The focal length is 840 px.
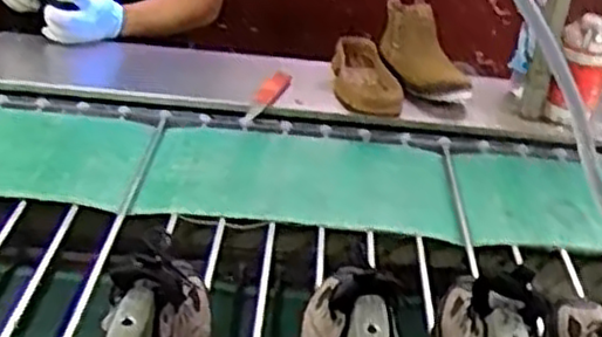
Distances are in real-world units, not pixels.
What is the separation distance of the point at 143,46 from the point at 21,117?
549mm

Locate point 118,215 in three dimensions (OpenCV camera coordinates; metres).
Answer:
(-0.263, 0.069, 1.223)

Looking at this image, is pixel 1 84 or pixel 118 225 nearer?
pixel 118 225

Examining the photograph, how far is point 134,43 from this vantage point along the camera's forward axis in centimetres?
199.3

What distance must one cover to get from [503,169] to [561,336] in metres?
0.602

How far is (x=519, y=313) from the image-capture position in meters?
0.885

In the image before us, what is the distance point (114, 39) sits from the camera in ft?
6.303

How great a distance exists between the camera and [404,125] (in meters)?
1.645

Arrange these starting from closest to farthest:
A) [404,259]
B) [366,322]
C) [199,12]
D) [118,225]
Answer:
[366,322] < [118,225] < [404,259] < [199,12]

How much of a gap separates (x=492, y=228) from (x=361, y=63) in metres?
0.580

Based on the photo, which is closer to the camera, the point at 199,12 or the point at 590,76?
the point at 590,76

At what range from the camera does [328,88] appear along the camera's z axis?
1.767m

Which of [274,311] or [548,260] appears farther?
[274,311]

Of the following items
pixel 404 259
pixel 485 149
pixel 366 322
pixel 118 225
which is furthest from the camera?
pixel 485 149

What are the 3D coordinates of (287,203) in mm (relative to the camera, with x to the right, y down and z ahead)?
(-23, 60, 1453)

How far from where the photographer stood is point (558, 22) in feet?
5.110

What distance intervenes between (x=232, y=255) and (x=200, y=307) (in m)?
0.811

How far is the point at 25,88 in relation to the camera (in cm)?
151.7

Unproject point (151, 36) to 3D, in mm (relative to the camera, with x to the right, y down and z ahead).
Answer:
(-363, -321, 2073)

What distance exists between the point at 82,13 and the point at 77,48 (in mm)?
90

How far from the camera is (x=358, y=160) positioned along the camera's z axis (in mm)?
1555

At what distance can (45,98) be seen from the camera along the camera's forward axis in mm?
1529

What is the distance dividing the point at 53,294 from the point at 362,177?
1.965ft
